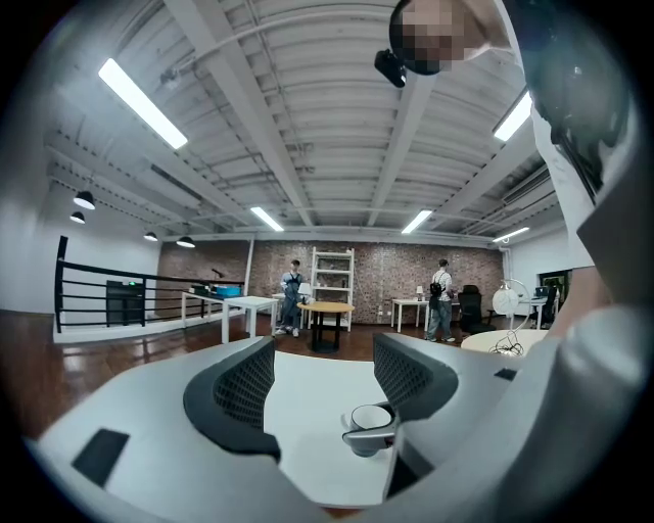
**What's the distance between point x=214, y=170 and point x=360, y=380 in metres? Answer in a sentence.**
That's roughly 3.57 meters.

**More than 7 meters between the camera and point x=332, y=304?**
no

**At what distance from the camera does point x=371, y=307 appear in metres? Tell me briefly.**
Estimated at 4.18 meters.

**Under 1 meter from the camera, point x=214, y=170?**
no

**Is the separation between point x=360, y=380 and the camera under 0.2 meters?**
no

**Is point x=356, y=214 less than 1.8 meters away from where the picture was taken?**
no

**What's the 3D distance point x=332, y=304 to point x=251, y=324 in metres? Tell me briefly.**
approx 1.48 meters

